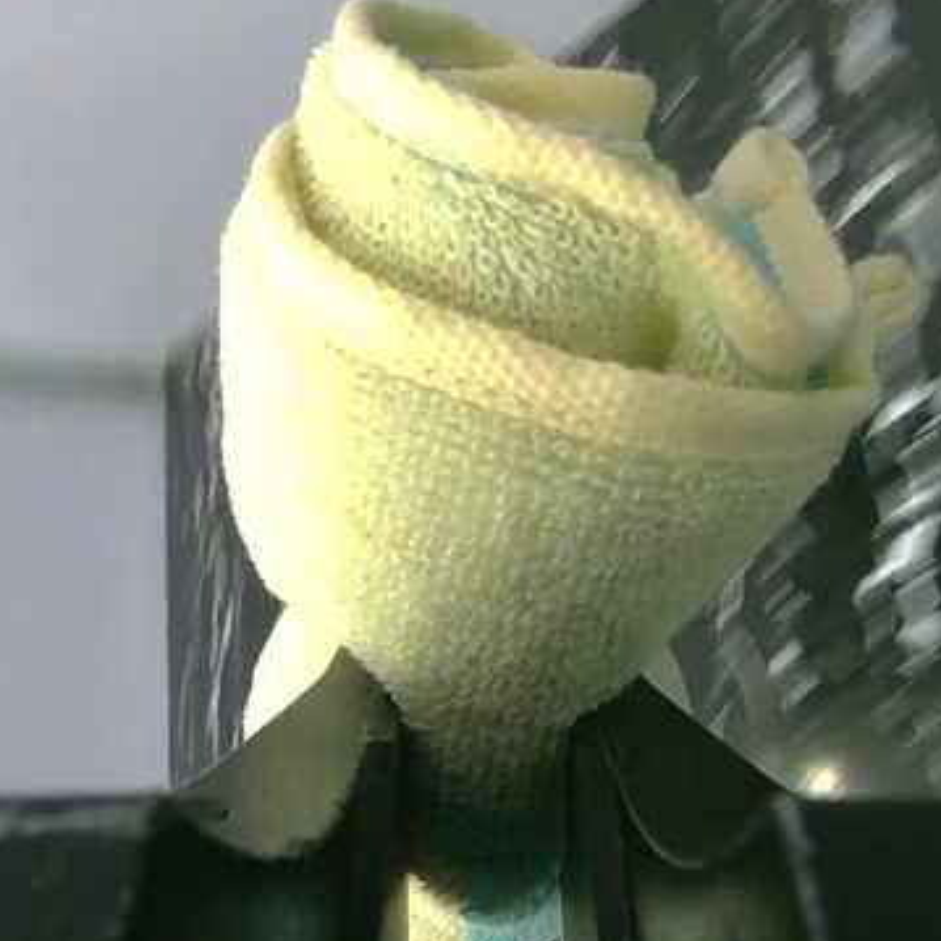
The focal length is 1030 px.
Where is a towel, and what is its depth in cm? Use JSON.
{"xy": [536, 389], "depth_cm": 7.9}
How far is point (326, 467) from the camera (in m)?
0.090
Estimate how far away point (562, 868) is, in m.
0.115
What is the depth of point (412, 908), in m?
0.118
